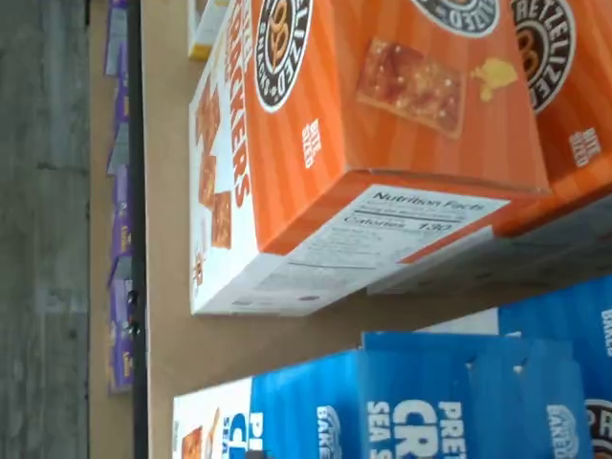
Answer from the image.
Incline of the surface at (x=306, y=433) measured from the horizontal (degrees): 85
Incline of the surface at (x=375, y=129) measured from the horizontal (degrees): 6
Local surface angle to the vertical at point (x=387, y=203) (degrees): 1
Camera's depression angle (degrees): 62
